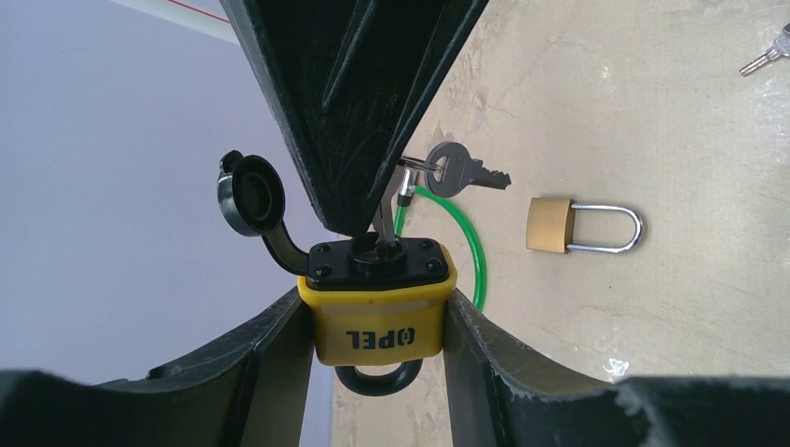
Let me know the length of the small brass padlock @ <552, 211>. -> 110 millimetres
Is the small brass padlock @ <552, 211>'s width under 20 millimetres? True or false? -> false
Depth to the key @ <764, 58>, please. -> 302 millimetres
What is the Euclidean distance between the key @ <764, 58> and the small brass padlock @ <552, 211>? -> 198 millimetres
